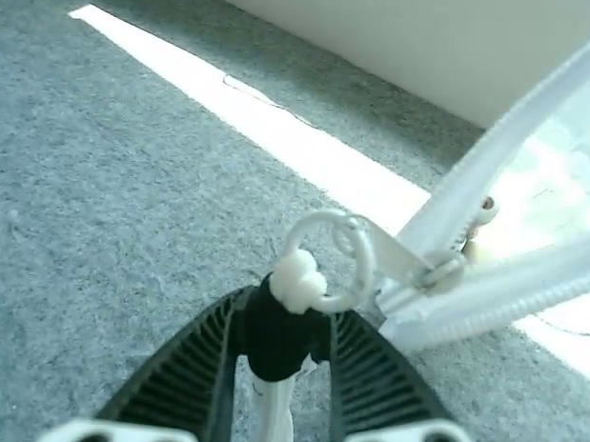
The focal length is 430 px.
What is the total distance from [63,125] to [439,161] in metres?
0.326

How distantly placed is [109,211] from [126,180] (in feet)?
0.110

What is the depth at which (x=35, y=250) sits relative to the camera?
263 mm

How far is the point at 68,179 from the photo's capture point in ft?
1.020

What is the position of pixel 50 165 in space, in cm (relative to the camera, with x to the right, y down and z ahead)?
(-17.7, -4.1, 31.9)

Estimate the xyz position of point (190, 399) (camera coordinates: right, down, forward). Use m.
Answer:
(-0.021, 0.036, 0.087)

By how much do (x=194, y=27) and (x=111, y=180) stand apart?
0.296 m

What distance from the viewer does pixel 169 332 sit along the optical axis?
23.7 cm

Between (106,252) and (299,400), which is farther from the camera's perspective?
(106,252)

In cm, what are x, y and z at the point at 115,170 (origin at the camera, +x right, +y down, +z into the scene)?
(-13.3, -3.8, 32.3)

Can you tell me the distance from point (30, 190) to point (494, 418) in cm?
32.0

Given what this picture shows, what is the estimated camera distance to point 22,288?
0.244 metres

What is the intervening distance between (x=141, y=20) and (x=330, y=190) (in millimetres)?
346

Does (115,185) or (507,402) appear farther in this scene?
(115,185)

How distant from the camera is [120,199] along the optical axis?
30.4 centimetres

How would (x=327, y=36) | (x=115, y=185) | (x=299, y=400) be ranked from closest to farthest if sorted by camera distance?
(x=299, y=400)
(x=115, y=185)
(x=327, y=36)

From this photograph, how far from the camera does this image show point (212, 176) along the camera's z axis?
1.102ft

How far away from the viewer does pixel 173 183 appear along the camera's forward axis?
1.063 ft

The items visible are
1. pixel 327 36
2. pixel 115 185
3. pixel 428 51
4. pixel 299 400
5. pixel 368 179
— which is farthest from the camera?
pixel 327 36

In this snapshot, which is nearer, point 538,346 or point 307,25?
point 538,346

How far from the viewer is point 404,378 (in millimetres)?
89

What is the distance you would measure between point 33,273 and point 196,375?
8.04 inches

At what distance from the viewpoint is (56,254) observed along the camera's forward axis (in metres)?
0.263
